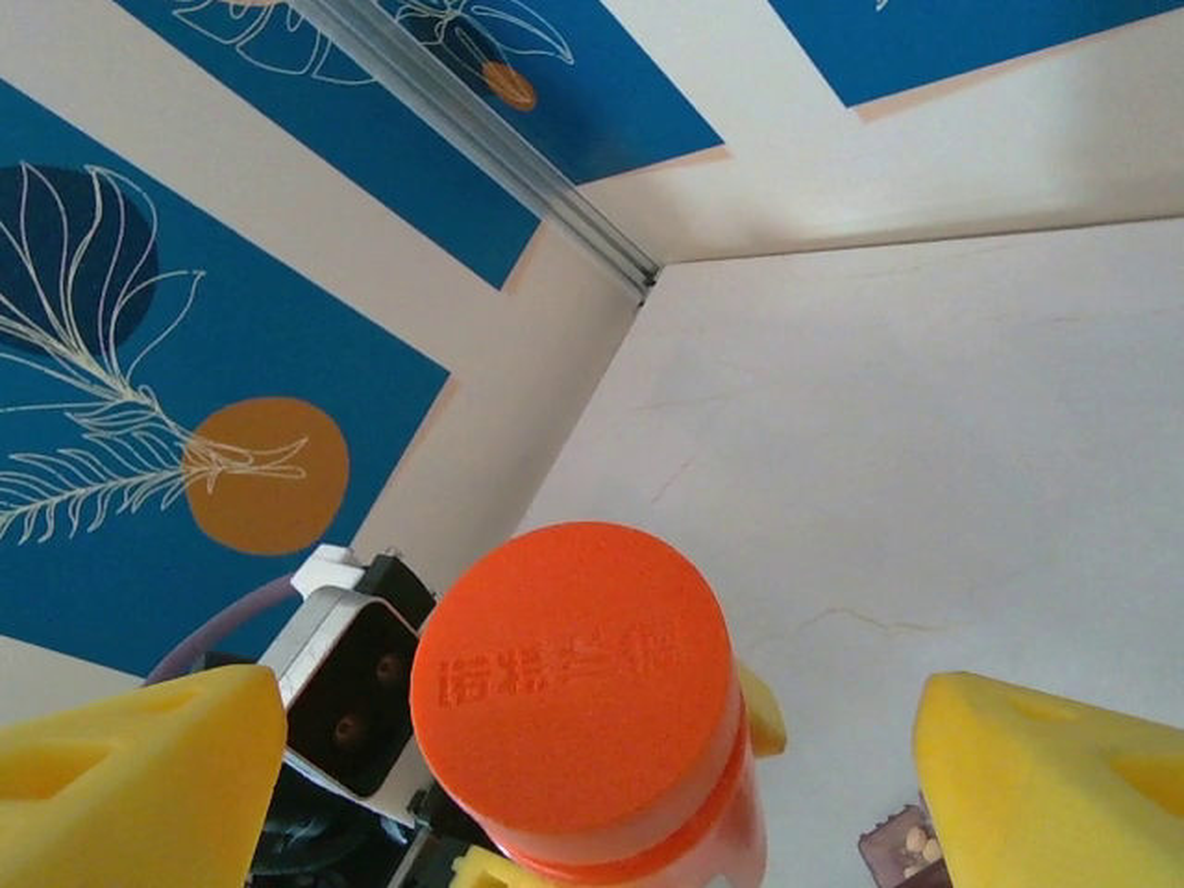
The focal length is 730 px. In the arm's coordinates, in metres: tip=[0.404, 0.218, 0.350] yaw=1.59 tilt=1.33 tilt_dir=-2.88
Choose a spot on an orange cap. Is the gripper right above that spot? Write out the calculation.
Orange cap: at (570, 683)
Spot straight below the gripper: (627, 716)
Error right in the picture ~ -0.007 m
Error up in the picture ~ 0.006 m
Picture right, in the arm's axes = (cos(yaw), sin(yaw)) = (cos(1.59), sin(1.59)) = (-0.019, 1.000)
Picture up, in the arm's axes = (-sin(yaw), cos(yaw)) = (-1.000, -0.019)
Move = error right * picture right + error up * picture up = -0.007 * (-0.019, 1.000) + 0.006 * (-1.000, -0.019) = (-0.006, -0.007) m
Goal = tip + move = (0.404, 0.218) + (-0.006, -0.007) = (0.398, 0.211) m
Length of the move = sqrt((-0.006)**2 + (-0.007)**2) = 0.009 m
Lined up (within 0.02 m)? 0.009 < 0.02, so yes
